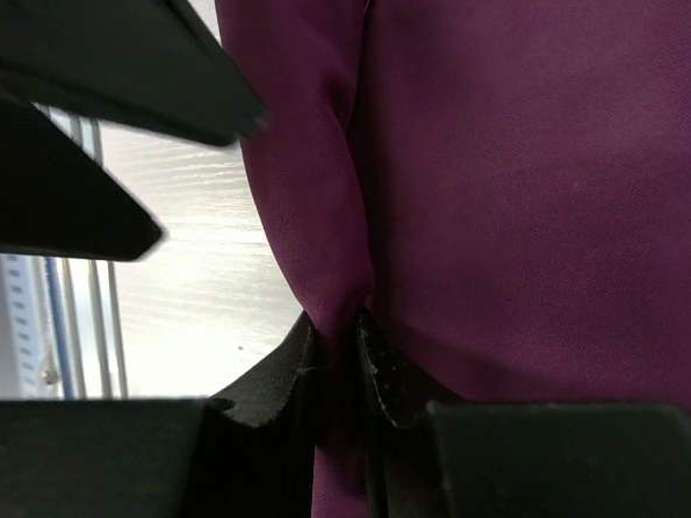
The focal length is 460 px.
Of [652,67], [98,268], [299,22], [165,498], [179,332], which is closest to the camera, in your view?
[165,498]

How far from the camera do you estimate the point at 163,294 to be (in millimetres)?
215

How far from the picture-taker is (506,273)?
123mm

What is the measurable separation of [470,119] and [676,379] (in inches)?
3.16

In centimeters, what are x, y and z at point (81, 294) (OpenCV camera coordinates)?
(-15.0, 2.0, 25.5)

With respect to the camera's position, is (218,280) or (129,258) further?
(218,280)

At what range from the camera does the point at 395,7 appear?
0.425 ft

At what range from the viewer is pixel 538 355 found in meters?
0.12

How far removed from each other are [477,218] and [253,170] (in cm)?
6.5

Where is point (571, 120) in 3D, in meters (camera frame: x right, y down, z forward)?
(0.055, -0.034, 0.109)

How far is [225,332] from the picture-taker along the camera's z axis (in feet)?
0.64

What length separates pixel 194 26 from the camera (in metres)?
0.07

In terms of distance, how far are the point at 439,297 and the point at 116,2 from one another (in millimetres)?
105

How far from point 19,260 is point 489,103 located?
303 millimetres

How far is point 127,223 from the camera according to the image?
0.12m

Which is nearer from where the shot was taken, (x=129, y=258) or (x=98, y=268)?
(x=129, y=258)

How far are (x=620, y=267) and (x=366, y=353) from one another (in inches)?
2.53

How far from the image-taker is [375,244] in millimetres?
145

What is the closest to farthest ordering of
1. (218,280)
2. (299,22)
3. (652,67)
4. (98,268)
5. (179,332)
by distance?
(652,67), (299,22), (218,280), (179,332), (98,268)

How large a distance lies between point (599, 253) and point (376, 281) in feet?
0.21

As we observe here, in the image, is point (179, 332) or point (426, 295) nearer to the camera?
point (426, 295)

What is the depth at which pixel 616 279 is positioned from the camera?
10.9cm

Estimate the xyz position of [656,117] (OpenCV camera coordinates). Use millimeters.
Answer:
(69, -31, 100)
